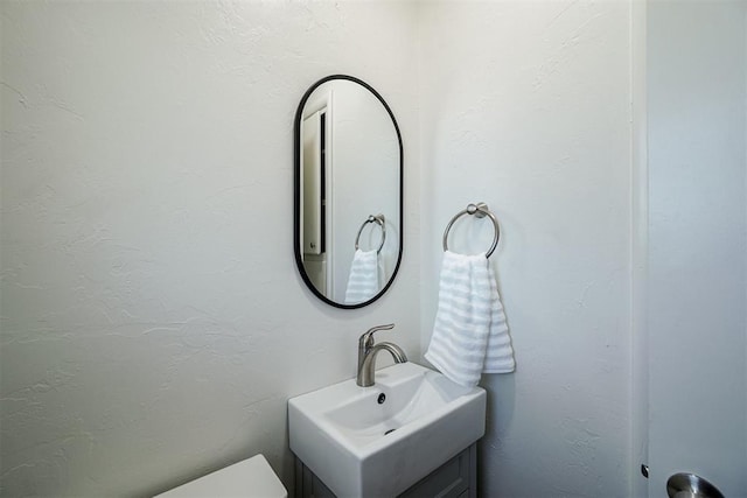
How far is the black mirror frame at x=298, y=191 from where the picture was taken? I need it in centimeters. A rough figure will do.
106
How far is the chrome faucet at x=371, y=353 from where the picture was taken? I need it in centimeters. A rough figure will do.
112
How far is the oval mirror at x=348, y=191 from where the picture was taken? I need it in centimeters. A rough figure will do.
117
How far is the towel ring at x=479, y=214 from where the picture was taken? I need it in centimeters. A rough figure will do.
115
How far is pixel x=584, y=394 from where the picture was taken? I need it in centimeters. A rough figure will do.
97
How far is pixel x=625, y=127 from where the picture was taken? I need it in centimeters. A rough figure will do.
90
